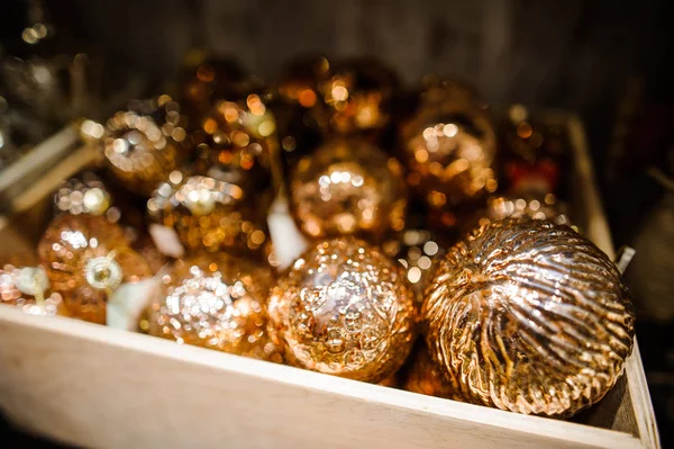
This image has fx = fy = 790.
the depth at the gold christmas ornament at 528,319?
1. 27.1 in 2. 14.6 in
2
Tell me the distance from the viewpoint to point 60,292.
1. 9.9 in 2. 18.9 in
2
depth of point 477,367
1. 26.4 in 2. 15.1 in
2
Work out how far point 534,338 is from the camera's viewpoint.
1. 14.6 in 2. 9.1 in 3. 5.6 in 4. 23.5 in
1
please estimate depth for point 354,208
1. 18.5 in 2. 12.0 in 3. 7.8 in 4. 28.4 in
1
